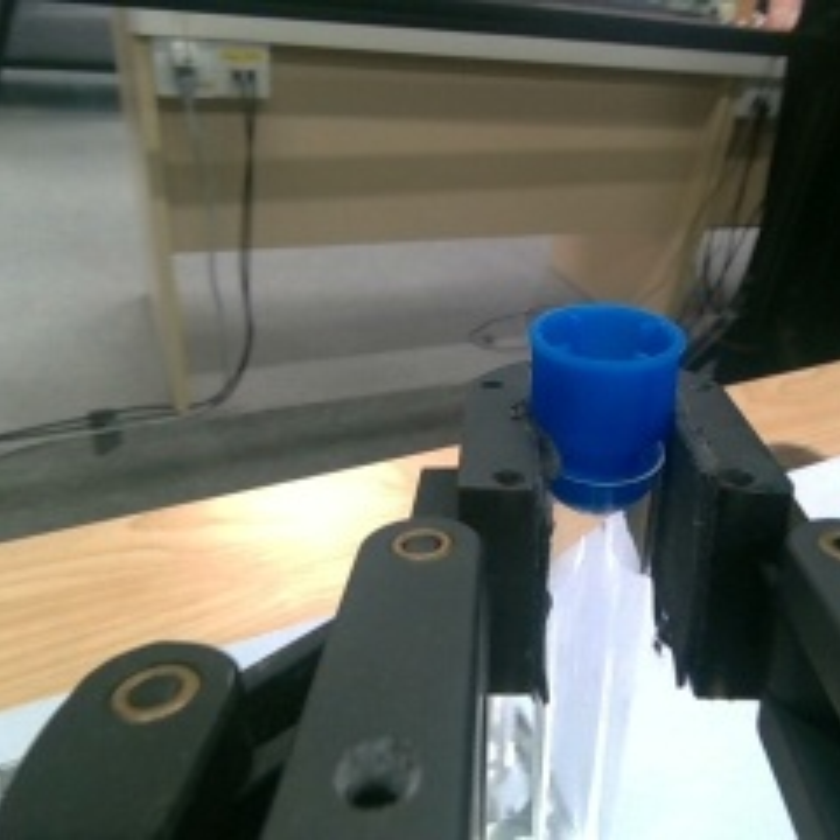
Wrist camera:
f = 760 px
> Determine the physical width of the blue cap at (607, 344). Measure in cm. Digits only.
1.7
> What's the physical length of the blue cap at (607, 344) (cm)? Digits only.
2.7
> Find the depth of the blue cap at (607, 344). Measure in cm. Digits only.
10.1
